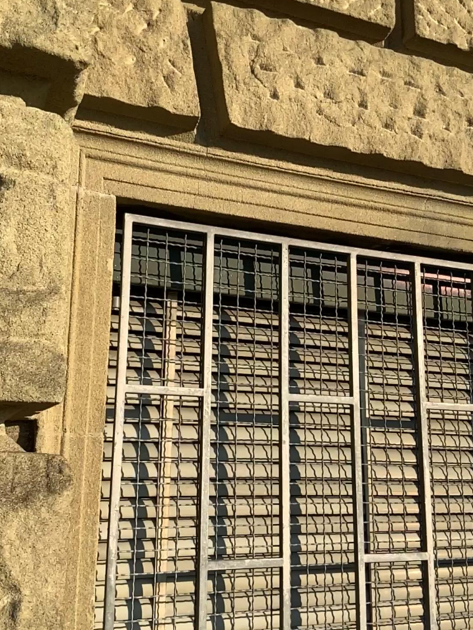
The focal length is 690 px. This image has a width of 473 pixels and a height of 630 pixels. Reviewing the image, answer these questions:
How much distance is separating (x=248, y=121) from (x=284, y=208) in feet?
0.72

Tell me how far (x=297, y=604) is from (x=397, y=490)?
412 mm

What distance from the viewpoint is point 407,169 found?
1.75 meters

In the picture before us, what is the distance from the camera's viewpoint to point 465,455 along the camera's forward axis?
1.89 m

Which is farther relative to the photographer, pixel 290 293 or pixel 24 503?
pixel 290 293

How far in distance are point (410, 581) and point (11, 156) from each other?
1425 mm

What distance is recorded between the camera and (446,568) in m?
1.81

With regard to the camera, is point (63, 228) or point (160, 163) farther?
point (160, 163)

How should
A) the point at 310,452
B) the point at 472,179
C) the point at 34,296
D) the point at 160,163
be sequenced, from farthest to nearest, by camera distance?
the point at 472,179 > the point at 310,452 > the point at 160,163 > the point at 34,296

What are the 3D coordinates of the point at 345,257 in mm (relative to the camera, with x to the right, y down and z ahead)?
(280, -147, 1762)

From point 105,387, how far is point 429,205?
96cm

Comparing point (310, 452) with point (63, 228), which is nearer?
point (63, 228)

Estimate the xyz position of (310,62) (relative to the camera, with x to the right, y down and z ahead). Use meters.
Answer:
(0.18, -0.60, 1.64)

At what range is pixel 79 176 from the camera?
4.68 ft

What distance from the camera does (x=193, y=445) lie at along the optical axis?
1.60 meters

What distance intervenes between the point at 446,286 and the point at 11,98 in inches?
50.1

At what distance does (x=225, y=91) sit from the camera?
60.7 inches

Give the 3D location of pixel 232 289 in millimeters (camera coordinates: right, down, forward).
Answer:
(-10, -60, 1654)

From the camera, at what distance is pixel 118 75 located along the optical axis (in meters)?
1.13

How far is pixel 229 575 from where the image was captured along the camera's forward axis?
1.57 m

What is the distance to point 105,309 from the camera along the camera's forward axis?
1438 mm

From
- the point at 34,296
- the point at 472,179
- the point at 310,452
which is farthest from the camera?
the point at 472,179

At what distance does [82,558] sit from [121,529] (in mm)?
197
